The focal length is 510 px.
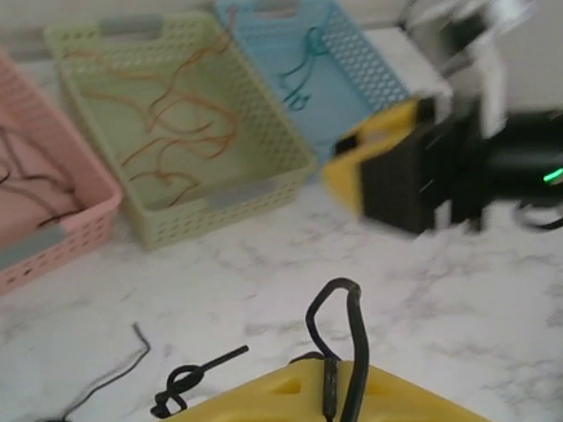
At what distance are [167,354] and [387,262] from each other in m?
0.291

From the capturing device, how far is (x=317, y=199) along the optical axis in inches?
26.21

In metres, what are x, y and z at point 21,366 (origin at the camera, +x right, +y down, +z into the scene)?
(-0.230, 0.139, 0.462)

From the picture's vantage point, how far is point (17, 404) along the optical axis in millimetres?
443

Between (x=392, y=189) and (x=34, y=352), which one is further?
(x=34, y=352)

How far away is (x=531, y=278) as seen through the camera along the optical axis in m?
0.682

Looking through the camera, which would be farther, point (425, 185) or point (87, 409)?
point (87, 409)

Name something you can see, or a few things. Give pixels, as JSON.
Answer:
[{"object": "thin black cable", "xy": [357, 333]}]

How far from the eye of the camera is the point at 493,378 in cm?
57.2

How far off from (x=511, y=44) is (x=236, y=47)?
498 millimetres

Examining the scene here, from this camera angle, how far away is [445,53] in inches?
10.14

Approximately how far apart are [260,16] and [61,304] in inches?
19.70

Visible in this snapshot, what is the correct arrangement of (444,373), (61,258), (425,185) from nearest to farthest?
1. (425,185)
2. (61,258)
3. (444,373)

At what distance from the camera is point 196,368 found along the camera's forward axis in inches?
19.21

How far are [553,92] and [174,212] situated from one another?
0.669m

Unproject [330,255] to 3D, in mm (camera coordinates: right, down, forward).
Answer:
(61, 55, 618)

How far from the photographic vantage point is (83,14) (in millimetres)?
699

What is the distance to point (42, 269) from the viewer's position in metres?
0.507
